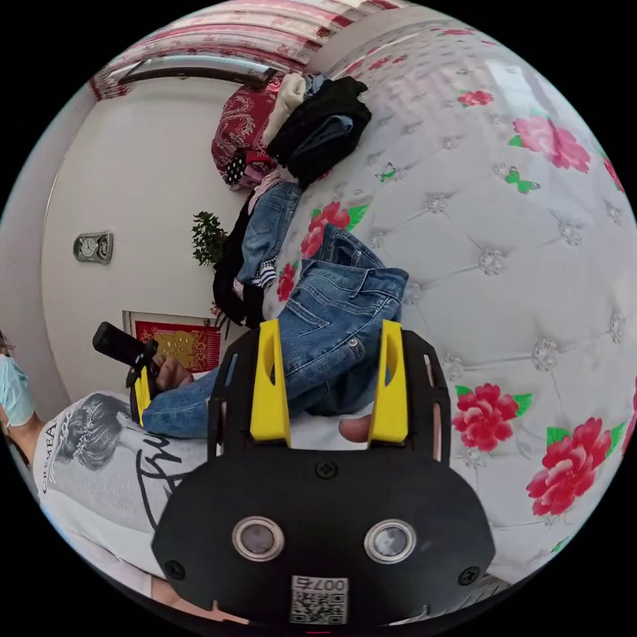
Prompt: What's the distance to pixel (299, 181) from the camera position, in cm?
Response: 56.0 centimeters

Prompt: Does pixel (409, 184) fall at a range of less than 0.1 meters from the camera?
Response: no

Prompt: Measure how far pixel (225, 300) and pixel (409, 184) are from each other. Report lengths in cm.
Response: 85.6 centimeters

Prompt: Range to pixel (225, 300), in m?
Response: 0.834 meters

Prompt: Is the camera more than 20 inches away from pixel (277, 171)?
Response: yes

